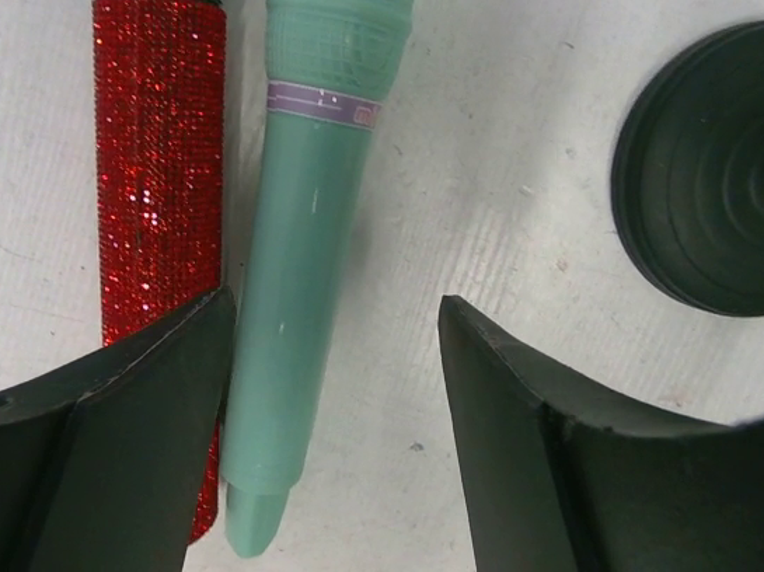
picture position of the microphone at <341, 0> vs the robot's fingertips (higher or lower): higher
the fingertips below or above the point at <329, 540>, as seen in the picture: above
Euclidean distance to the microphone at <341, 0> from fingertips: 8.4 cm
